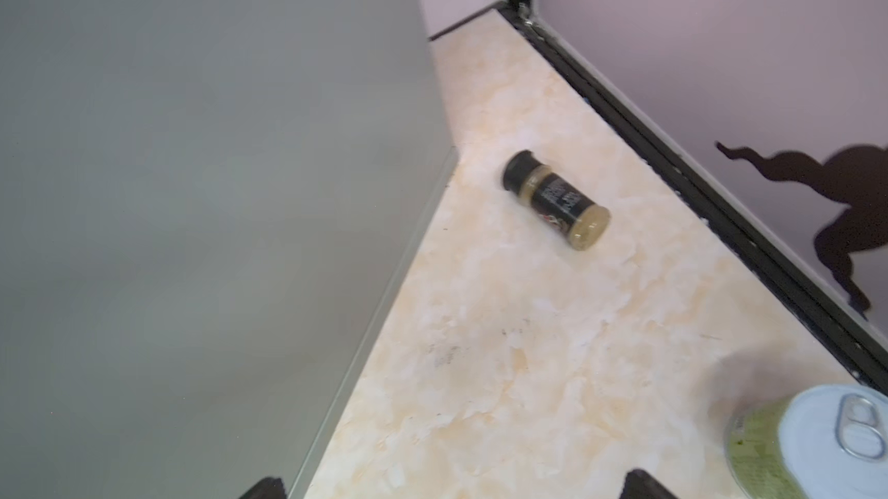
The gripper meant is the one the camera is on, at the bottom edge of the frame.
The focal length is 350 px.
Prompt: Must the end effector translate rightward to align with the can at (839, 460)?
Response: yep

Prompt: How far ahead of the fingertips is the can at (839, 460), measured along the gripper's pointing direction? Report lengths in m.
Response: 0.065 m in the pointing direction.

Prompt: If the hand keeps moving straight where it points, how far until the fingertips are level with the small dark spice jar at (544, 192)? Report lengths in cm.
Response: 26.2 cm ahead.

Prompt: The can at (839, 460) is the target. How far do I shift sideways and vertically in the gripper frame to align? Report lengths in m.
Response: Go 0.210 m right and 0.072 m down.

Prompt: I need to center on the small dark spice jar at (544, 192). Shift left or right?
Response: right

